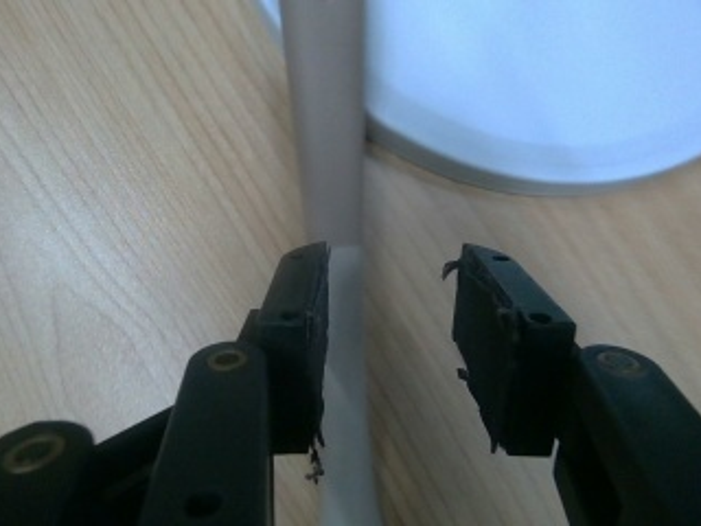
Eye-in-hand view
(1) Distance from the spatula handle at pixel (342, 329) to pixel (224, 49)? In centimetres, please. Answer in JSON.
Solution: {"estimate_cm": 9.5}
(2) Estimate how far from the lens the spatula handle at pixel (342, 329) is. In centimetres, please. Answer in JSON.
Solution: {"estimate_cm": 13.4}
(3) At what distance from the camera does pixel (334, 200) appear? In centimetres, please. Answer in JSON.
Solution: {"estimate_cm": 13.1}
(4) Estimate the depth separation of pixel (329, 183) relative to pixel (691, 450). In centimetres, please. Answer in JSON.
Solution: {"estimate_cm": 8.0}
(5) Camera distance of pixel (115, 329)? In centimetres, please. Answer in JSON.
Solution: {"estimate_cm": 13.3}
